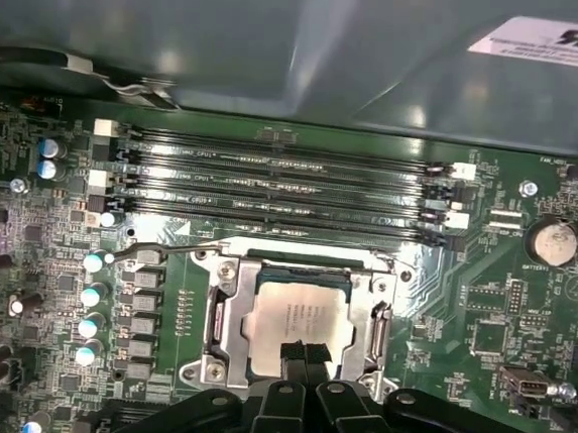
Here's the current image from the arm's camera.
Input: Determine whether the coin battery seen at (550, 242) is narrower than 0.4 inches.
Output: No.
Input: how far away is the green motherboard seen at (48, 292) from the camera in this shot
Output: 7.1 inches from the camera.
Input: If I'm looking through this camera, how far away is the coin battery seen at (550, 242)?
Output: The depth is 7.2 inches.
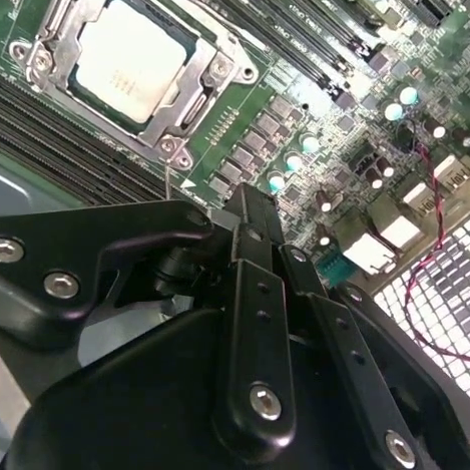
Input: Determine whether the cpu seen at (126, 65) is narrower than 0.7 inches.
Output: No.
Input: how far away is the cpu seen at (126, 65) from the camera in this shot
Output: 7.2 inches from the camera.
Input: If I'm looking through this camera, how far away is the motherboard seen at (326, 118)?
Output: The depth is 7.9 inches.
